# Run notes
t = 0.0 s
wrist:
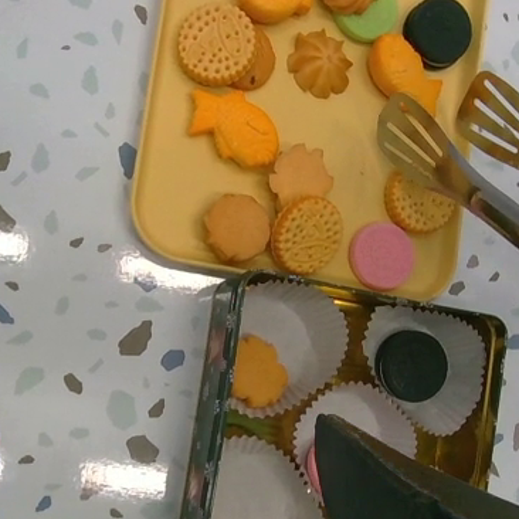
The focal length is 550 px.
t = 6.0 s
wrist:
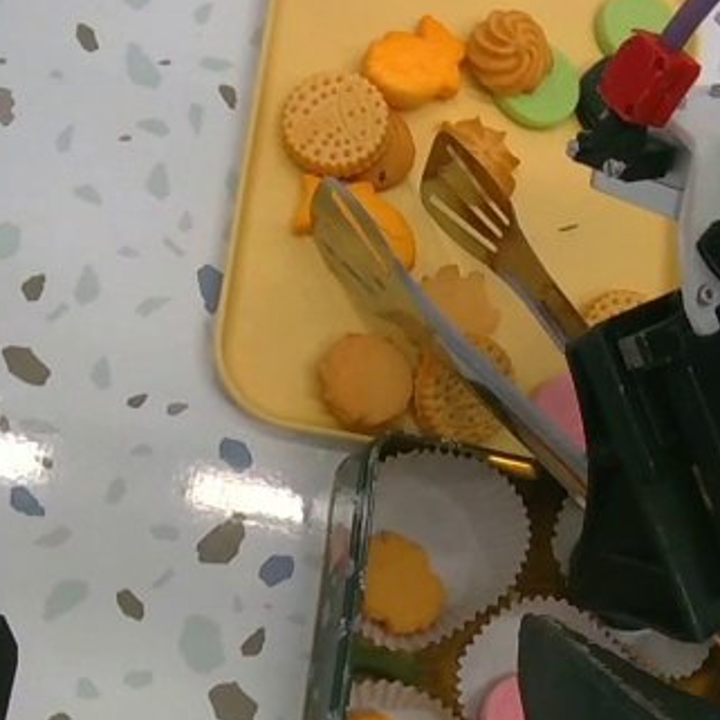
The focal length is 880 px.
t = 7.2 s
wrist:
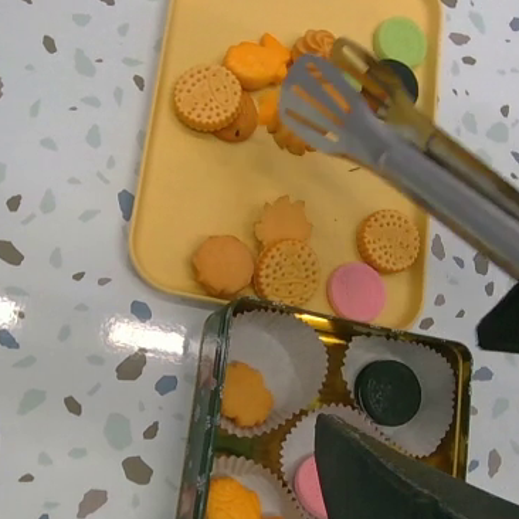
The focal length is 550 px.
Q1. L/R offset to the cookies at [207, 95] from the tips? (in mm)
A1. 27 mm right

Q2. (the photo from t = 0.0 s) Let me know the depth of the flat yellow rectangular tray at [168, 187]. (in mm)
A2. 337 mm

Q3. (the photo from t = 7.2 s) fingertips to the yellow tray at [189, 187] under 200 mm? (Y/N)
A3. N

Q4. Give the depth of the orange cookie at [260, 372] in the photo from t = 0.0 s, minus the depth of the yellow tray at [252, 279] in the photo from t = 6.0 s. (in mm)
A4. -52 mm

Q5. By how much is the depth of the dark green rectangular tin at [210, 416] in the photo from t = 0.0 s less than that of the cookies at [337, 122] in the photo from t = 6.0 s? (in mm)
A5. 76 mm

